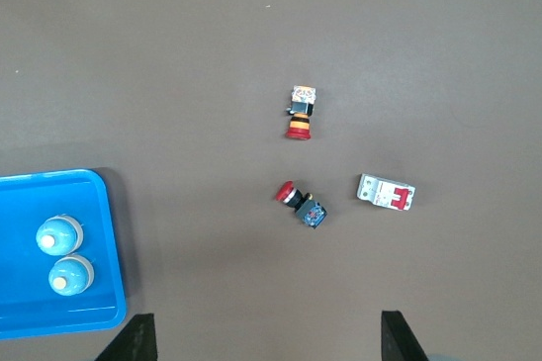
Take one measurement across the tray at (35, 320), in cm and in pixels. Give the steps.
True size ~ 26.4 cm
Edges: (36, 174), (51, 333)
Size in the image = sqrt((51 - 36)**2 + (333 - 174)**2) = 160 px
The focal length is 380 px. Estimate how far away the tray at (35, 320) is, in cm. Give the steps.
Distance = focal length * true size / size in the image = 380 * 26.4 / 160 = 62.7 cm
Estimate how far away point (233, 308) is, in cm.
64.0
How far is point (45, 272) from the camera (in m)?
0.637
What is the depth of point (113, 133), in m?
0.606
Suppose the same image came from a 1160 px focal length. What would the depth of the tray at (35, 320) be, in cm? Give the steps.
Distance = focal length * true size / size in the image = 1160 * 26.4 / 160 = 191.4 cm
